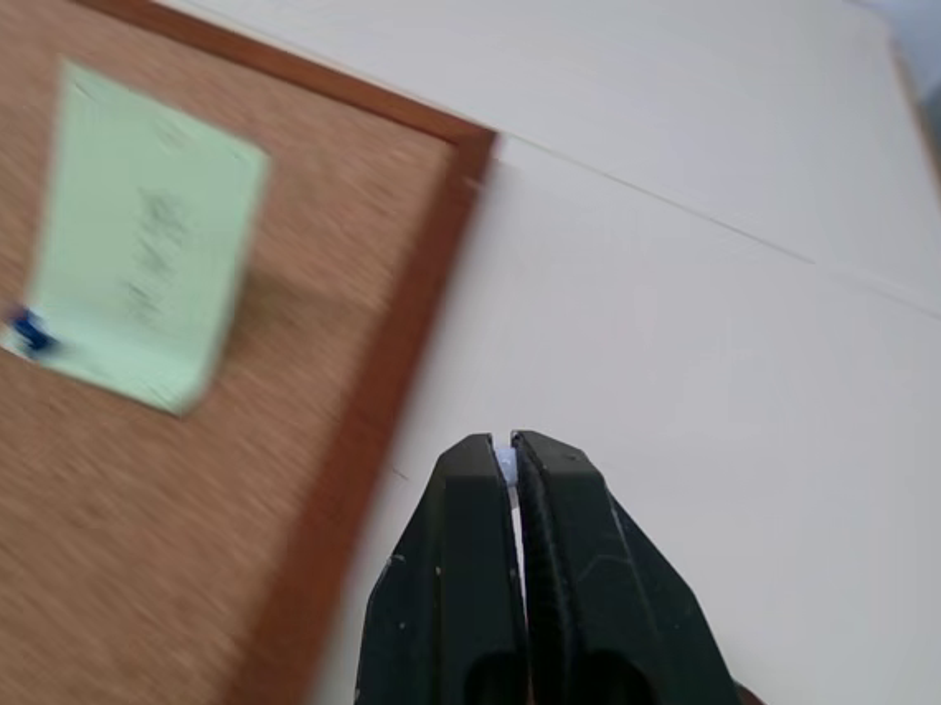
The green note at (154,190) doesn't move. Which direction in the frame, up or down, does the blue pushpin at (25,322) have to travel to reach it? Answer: up
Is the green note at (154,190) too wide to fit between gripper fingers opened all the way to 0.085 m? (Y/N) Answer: N
